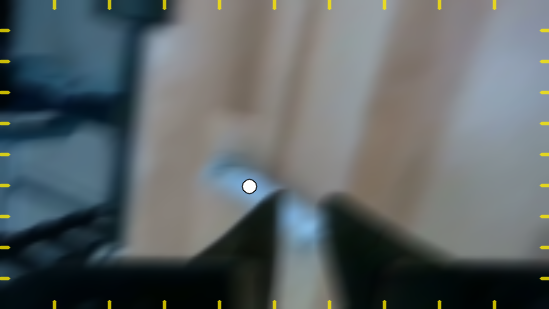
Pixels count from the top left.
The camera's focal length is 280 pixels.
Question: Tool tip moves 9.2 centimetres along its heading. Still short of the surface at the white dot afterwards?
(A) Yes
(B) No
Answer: (B) No

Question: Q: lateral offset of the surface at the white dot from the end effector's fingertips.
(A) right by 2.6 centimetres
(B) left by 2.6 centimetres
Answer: (B) left by 2.6 centimetres

